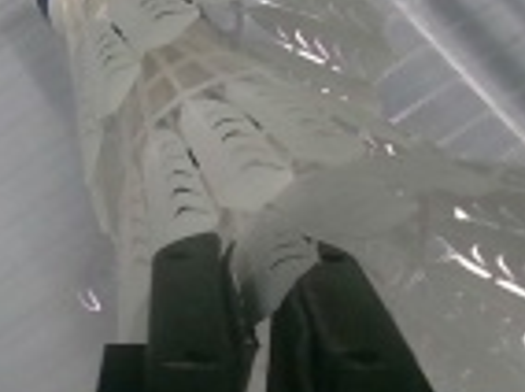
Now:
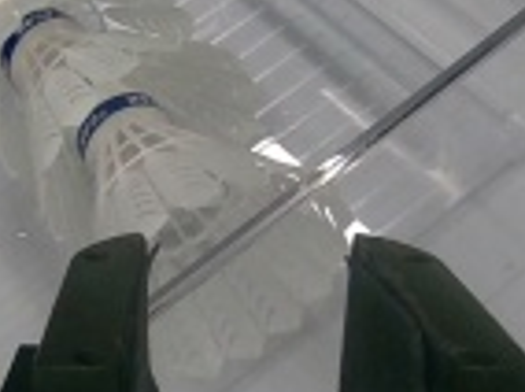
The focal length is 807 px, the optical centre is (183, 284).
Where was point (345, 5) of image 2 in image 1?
out of view
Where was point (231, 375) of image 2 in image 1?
out of view
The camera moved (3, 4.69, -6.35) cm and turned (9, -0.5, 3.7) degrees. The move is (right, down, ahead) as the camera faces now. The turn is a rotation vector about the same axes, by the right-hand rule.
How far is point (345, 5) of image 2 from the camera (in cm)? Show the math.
In image 1: out of view, so can't triangulate
Depth by eye ≈ 25.8 cm
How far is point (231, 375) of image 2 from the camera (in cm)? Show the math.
In image 1: out of view, so can't triangulate
Depth by eye ≈ 21.2 cm
